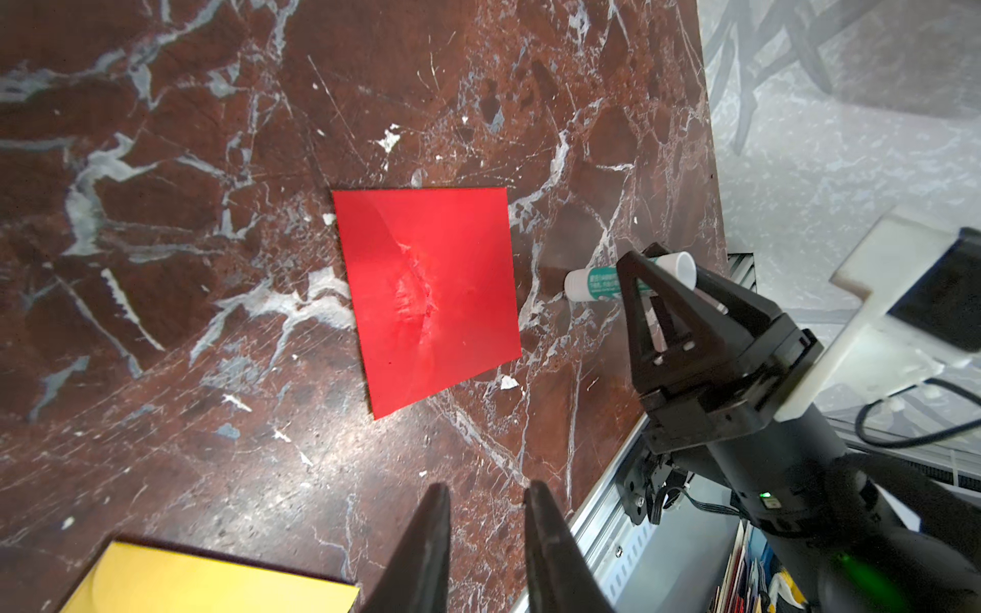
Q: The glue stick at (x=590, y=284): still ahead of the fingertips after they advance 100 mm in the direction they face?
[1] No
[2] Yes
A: [2] Yes
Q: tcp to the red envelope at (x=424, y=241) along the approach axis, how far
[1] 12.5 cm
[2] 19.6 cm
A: [1] 12.5 cm
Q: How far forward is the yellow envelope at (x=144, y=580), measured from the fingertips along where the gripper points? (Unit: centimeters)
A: 1.1 cm
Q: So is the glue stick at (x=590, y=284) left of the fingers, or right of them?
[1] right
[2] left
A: [1] right
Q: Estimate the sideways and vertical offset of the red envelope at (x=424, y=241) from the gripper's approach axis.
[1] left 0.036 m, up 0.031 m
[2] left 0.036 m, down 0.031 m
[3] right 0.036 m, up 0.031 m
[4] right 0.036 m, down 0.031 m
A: [1] left 0.036 m, up 0.031 m
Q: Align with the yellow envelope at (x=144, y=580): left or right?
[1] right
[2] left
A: [2] left
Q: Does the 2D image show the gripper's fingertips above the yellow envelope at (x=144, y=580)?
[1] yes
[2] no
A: [1] yes
